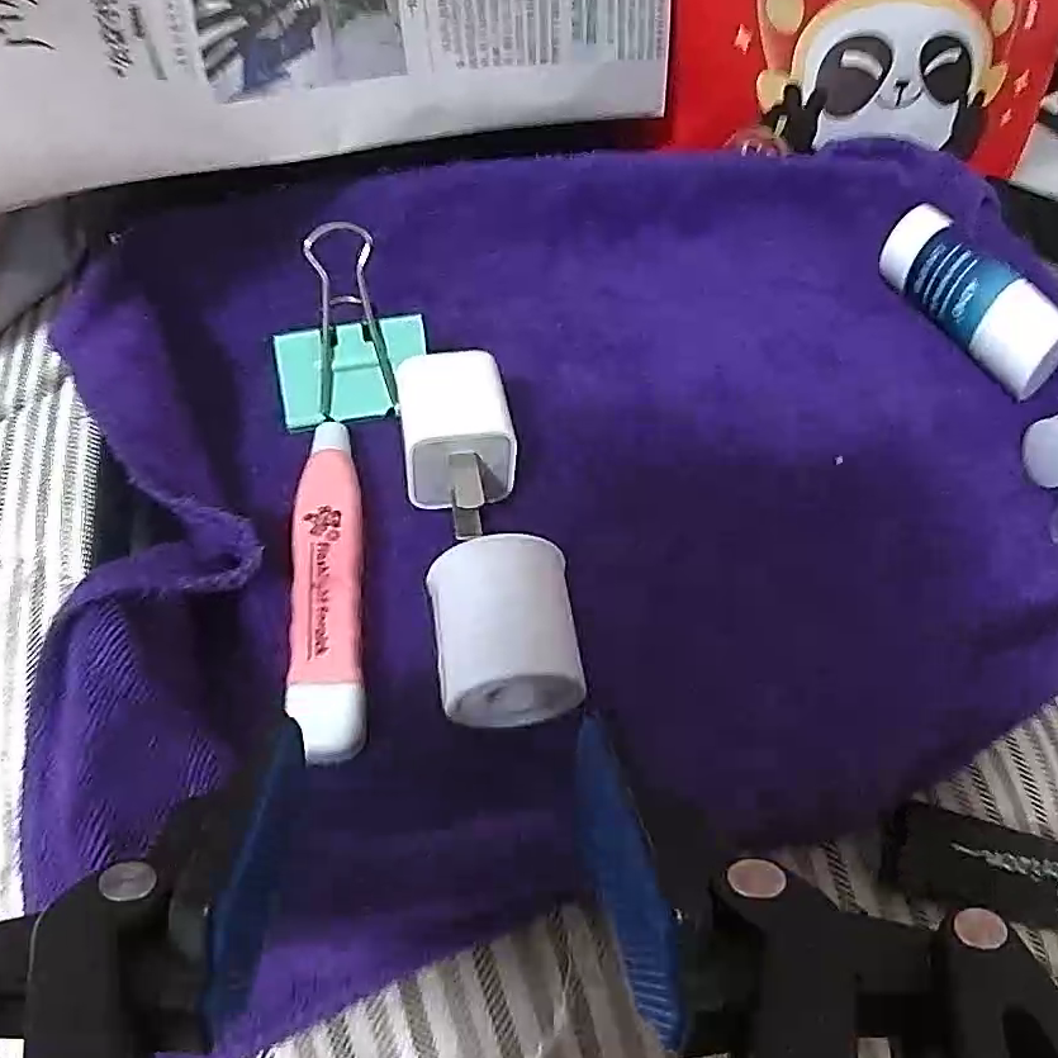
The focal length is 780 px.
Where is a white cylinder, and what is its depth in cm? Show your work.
Pixel: (504, 631)
Edge pixels: (493, 535), (517, 728)
Size in the image = √((517 − 493)² + (728 − 535)²) = 194 px
Physical size ≈ 3.9 cm
Distance = focal length × physical size ÷ size in the image = 780 × 3.9 ÷ 194 = 15.7 cm
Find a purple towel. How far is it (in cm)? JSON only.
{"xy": [771, 542], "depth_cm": 18.8}
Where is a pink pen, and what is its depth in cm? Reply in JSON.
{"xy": [327, 587], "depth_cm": 17.1}
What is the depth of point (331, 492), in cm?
18.6
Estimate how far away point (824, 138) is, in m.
0.256
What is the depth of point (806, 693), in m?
0.163
